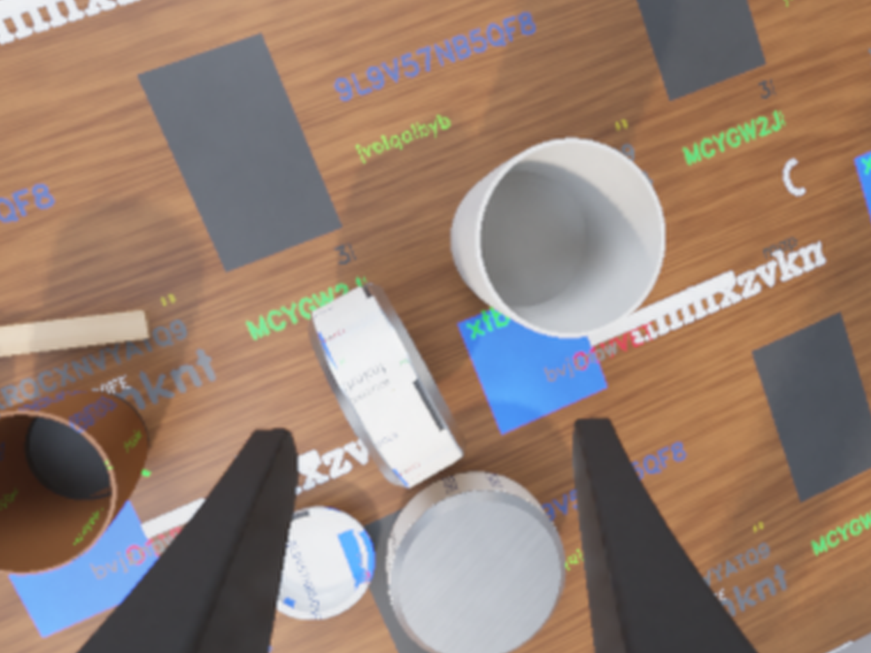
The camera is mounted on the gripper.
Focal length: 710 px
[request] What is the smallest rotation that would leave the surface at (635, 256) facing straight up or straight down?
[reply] 89 degrees.
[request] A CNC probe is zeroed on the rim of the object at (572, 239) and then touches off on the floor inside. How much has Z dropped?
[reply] 8.4 cm.
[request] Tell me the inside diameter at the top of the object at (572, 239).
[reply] 7.2 cm.
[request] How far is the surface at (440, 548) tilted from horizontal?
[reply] 0 degrees.
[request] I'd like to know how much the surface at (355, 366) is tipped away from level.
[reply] 28 degrees.
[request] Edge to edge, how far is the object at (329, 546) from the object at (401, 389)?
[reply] 4.0 cm.
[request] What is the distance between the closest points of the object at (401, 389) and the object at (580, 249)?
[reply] 3.4 cm.
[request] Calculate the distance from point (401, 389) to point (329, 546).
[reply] 12.9 cm.
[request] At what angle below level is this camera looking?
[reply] 81 degrees.
